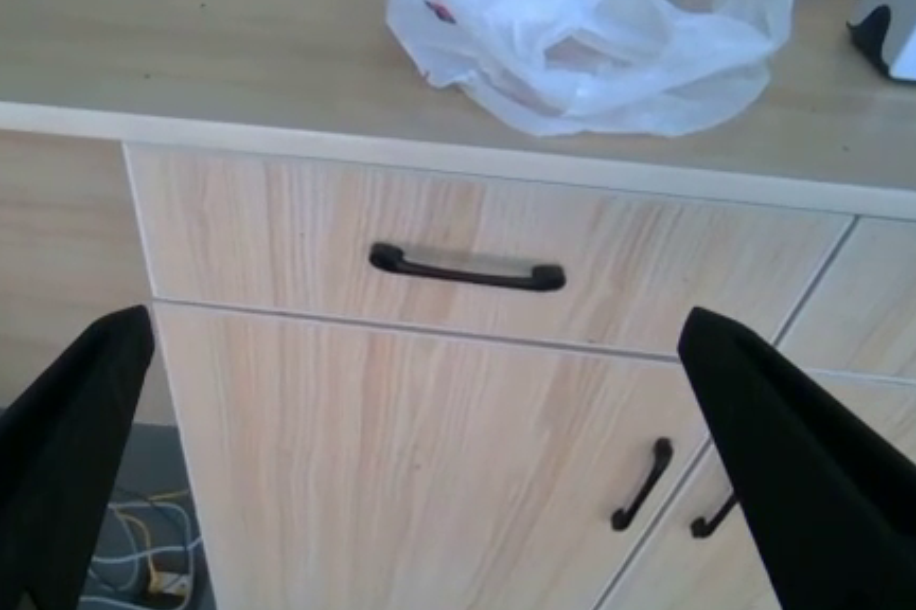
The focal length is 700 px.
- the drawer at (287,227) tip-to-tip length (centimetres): 42.7
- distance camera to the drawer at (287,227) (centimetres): 44.9
